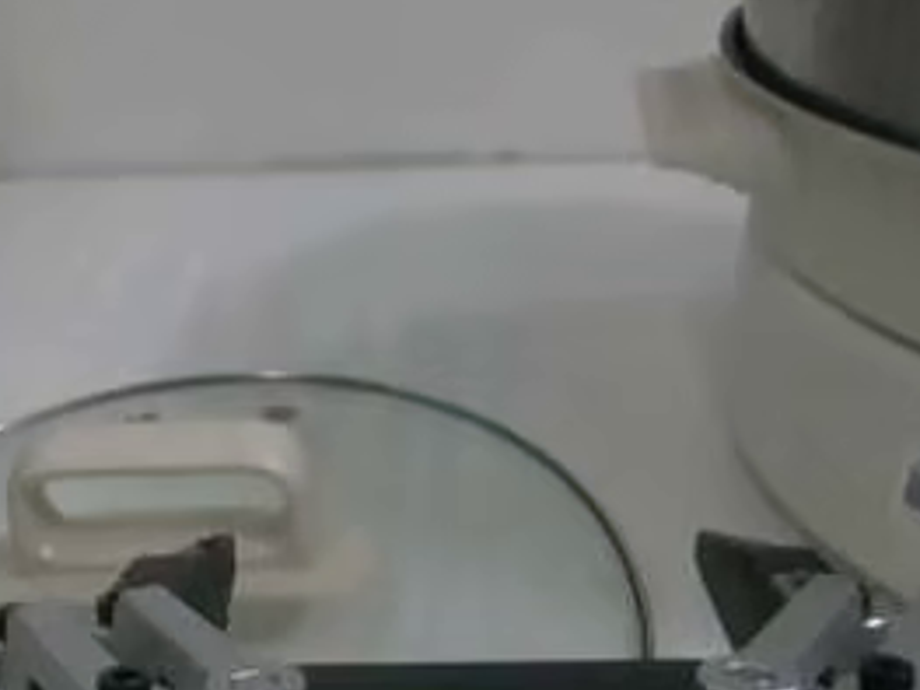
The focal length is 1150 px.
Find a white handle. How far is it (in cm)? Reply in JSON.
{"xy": [155, 460], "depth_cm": 32.5}
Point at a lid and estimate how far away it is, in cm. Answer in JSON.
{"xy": [473, 565], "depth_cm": 37.5}
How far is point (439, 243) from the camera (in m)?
0.60
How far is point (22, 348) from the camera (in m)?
0.52
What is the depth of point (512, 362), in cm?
48.9
